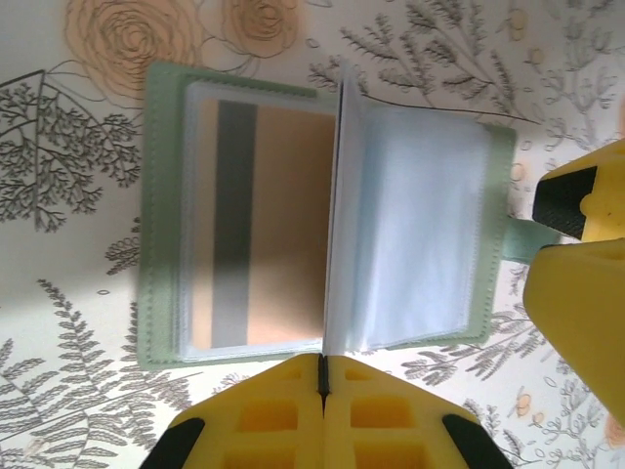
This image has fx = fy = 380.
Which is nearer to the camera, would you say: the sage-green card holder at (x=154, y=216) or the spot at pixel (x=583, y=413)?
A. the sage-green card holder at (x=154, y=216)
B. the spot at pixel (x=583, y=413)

A

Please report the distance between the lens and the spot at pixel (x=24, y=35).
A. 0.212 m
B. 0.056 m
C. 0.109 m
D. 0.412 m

C

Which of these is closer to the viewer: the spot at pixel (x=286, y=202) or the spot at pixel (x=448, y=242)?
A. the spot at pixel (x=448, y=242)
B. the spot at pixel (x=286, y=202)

B

